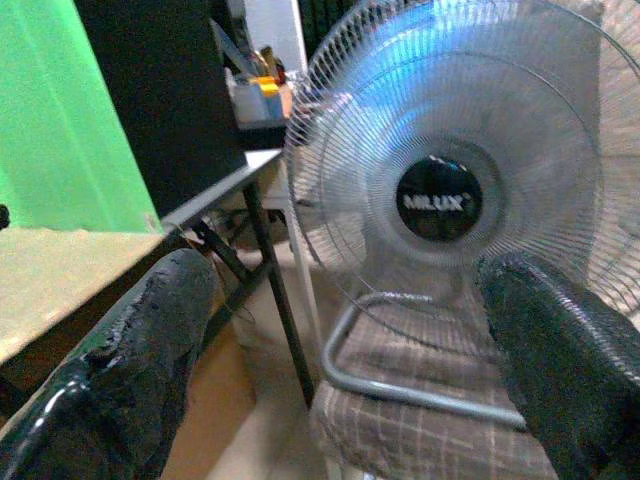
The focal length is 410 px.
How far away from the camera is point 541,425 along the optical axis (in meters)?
0.08

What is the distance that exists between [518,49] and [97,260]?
460 millimetres

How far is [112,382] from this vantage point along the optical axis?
6.1 cm

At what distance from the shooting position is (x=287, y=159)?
0.47 meters

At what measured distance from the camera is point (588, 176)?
0.33 meters

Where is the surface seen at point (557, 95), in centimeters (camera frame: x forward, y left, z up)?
(32.4, -19.0, 11.2)

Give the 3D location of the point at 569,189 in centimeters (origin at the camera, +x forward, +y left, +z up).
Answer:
(34.0, -20.9, 3.9)

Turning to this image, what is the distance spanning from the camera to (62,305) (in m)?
0.38

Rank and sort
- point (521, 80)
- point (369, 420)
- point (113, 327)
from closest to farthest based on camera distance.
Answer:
point (113, 327) → point (521, 80) → point (369, 420)

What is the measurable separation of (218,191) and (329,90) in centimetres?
31.1

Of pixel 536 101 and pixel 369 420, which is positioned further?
pixel 369 420

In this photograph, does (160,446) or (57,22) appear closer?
(160,446)

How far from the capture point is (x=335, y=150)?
43.1cm

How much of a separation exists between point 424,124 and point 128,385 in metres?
0.36

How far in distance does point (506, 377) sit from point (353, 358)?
48.7cm

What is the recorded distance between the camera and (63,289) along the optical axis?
407 mm

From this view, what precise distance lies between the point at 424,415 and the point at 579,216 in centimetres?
27.3

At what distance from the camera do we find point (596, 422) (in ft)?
0.20

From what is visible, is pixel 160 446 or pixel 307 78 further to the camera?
pixel 307 78

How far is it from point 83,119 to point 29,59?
75 mm

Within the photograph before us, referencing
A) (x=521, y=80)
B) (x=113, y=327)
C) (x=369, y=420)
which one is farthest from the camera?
(x=369, y=420)

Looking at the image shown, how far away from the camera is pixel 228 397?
877 millimetres

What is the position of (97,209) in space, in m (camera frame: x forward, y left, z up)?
(0.509, 0.281, 0.033)
